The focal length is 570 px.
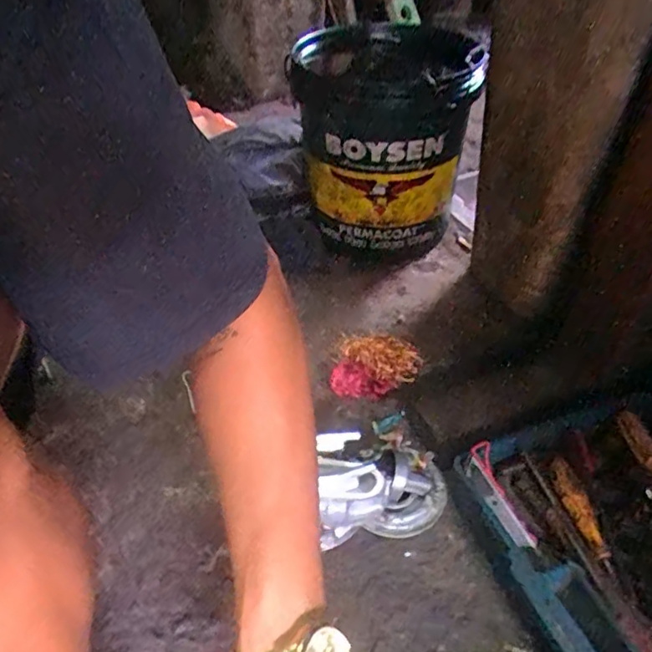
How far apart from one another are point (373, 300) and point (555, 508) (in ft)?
1.385

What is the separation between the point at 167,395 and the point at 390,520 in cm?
35.6

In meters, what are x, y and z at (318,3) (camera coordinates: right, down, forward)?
(-0.019, -0.760, 1.352)

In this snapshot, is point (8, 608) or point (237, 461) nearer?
point (8, 608)

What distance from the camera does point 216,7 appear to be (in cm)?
143.6

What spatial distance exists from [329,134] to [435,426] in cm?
45.5

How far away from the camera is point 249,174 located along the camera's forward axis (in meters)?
1.169

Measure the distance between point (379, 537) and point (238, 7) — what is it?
1310mm

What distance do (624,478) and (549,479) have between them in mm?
87

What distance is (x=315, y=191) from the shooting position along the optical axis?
0.986 metres

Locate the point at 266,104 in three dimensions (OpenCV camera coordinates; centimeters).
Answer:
(-15.0, -55.5, 143.9)

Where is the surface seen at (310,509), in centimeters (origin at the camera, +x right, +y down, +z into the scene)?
(-0.9, 11.2, 35.1)

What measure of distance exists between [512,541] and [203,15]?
56.57 inches

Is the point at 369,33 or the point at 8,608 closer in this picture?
the point at 8,608

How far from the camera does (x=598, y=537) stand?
0.581 metres

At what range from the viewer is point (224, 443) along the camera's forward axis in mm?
364

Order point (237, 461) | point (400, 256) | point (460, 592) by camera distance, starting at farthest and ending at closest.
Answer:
point (400, 256)
point (460, 592)
point (237, 461)

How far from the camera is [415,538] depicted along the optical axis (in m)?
0.635

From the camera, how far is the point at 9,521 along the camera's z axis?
216 mm

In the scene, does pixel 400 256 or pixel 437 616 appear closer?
pixel 437 616

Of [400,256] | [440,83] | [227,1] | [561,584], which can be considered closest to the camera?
[561,584]

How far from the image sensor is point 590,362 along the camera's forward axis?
726mm

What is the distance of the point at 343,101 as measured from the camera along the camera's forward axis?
0.940 metres
